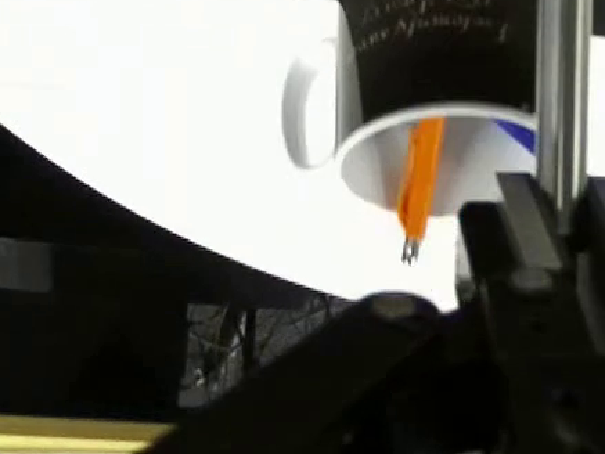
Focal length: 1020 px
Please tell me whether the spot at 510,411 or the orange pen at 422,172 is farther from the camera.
the orange pen at 422,172
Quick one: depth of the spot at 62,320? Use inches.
58.5 inches
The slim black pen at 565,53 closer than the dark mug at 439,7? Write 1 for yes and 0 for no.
1
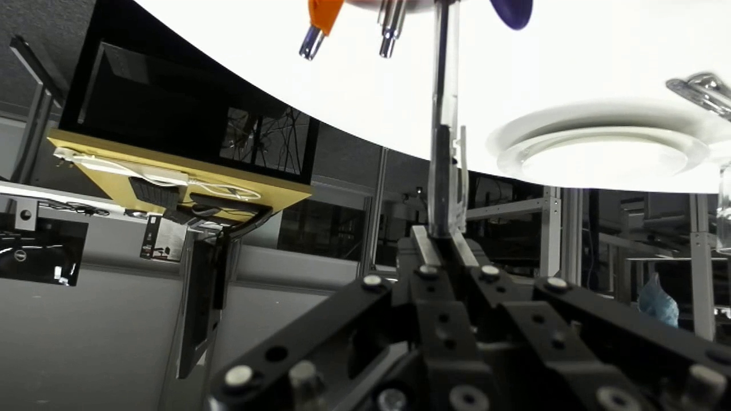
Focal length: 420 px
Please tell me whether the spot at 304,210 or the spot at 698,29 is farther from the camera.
the spot at 304,210
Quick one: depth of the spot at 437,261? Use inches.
5.4 inches
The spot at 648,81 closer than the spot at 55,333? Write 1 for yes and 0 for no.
1
